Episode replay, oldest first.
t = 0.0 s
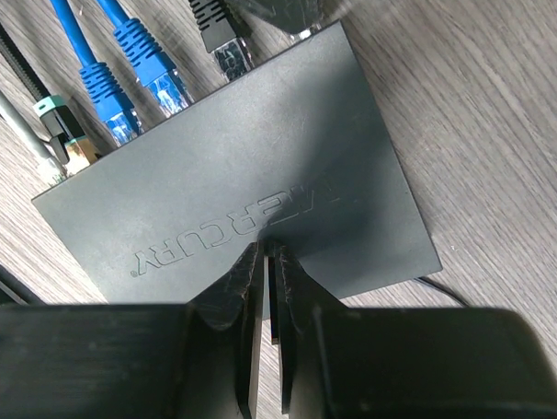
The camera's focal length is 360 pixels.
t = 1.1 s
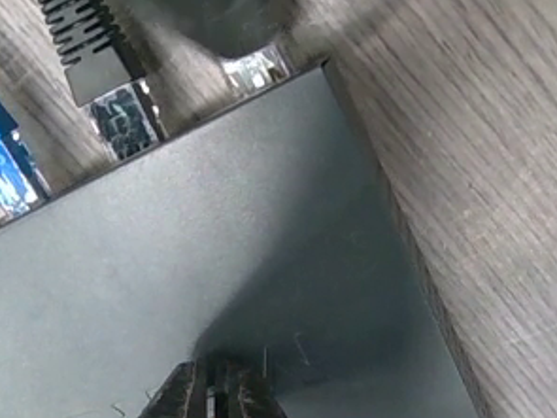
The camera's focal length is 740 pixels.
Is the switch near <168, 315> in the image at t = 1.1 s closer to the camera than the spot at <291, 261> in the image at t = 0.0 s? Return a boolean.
False
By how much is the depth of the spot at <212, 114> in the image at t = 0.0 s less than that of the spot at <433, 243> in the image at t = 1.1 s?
3.0 cm
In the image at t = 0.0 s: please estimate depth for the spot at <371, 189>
13.3 cm
